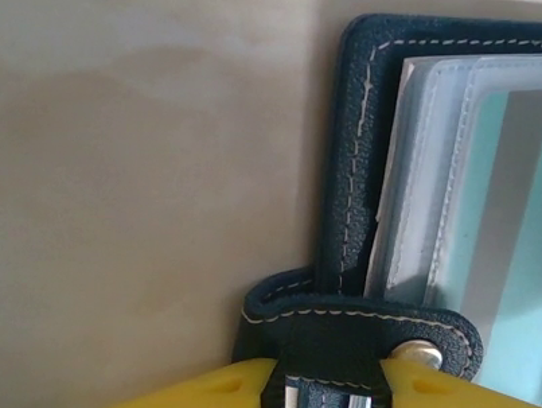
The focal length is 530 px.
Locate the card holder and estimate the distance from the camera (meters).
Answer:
[351, 159], 0.079 meters

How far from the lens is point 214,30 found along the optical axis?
68 millimetres

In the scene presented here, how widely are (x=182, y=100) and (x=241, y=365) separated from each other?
0.142 ft

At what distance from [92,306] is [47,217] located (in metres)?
0.015

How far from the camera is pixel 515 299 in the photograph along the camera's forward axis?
0.355 ft

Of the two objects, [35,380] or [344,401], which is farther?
[344,401]

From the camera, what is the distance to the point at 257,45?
0.072 metres

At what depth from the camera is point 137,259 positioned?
0.077 metres

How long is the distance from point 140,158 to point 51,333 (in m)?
0.027

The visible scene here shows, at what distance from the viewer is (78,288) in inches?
2.94

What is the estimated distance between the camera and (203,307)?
0.085 metres

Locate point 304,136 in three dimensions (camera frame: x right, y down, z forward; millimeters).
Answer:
(5, -10, 81)

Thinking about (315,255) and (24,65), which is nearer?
(24,65)

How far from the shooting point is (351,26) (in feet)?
0.246

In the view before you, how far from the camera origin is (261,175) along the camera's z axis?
0.080m

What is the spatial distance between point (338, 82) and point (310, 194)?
0.019m

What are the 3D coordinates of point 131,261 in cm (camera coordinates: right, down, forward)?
(-1.9, 0.8, 7.7)
